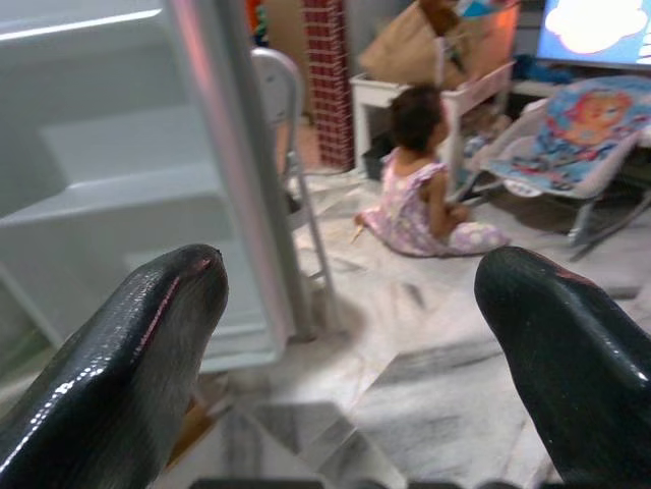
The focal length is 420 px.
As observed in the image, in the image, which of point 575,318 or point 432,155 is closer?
point 575,318

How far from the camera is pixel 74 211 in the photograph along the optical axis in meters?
0.55

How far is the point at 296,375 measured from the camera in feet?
3.42

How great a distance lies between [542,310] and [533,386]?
0.053 ft

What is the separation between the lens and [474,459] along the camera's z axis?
2.729 feet

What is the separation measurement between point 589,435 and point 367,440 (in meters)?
0.92

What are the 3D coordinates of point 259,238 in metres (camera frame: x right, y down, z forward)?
(-0.096, -0.009, 0.602)

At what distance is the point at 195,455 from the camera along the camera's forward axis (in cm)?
90.4

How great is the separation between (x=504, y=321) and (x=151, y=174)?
0.59 meters

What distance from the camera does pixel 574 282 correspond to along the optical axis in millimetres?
73

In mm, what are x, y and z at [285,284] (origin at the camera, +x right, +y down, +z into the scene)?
(-68, 65, 683)

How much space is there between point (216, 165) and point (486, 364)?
0.80 m

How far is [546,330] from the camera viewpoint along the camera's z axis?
7.5cm

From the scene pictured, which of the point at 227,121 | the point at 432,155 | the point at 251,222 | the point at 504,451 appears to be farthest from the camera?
the point at 432,155

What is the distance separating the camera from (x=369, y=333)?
112.1 cm

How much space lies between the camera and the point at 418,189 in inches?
48.05

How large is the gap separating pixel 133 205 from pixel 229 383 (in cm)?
63.9

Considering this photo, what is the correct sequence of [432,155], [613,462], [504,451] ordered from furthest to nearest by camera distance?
[432,155] → [504,451] → [613,462]

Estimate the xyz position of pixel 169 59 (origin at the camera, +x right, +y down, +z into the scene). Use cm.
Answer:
(-19.0, -22.5, 50.0)

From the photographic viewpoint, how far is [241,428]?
94.4 cm

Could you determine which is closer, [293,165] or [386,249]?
[293,165]

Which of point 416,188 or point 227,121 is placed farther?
point 416,188

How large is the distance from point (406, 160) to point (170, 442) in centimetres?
123.2
